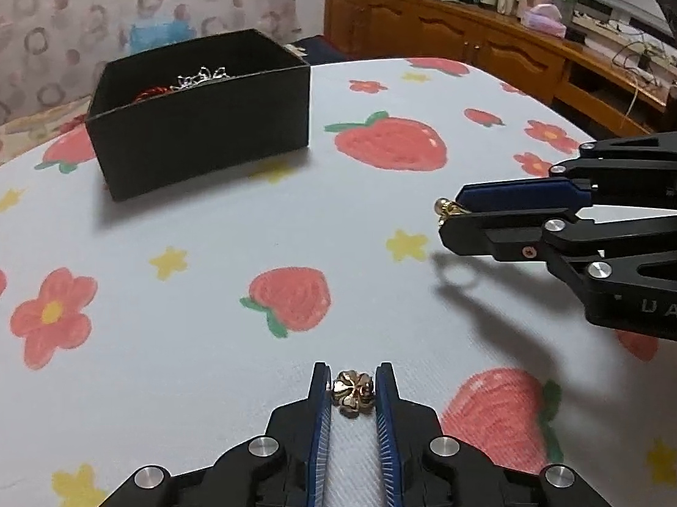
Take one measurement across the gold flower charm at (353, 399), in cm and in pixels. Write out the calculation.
Physical size ≈ 1.6 cm
Edges: (351, 370), (355, 416)
Size in pixels = √((355 − 351)² + (416 − 370)²) = 46 px
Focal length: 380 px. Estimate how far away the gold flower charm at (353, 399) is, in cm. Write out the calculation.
Distance = focal length × physical size ÷ size in pixels = 380 × 1.6 ÷ 46 = 13.2 cm
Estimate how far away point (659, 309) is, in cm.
7.7
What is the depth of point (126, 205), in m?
0.18
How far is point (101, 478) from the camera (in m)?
0.10
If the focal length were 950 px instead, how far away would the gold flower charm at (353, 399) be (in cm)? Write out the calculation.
Distance = focal length × physical size ÷ size in pixels = 950 × 1.6 ÷ 46 = 33.0 cm
